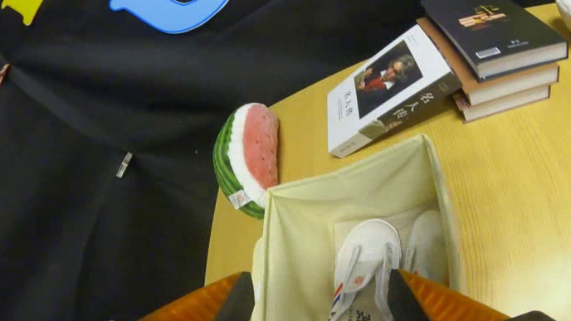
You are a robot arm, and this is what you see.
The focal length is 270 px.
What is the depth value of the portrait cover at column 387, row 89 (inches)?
16.0 in.
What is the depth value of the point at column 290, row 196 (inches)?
13.1 in.
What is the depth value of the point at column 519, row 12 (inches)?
10.0 in.
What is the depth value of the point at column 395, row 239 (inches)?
13.4 in.
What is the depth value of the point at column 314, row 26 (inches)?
25.1 in.
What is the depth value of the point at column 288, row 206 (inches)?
13.7 in.
